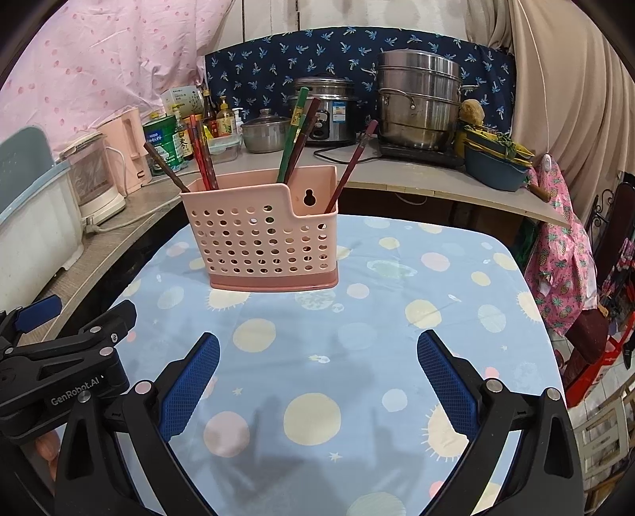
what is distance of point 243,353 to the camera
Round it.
25 cm
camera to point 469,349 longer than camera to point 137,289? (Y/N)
N
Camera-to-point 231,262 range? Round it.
31 cm
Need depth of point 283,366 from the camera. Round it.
24 cm
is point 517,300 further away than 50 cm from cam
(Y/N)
N
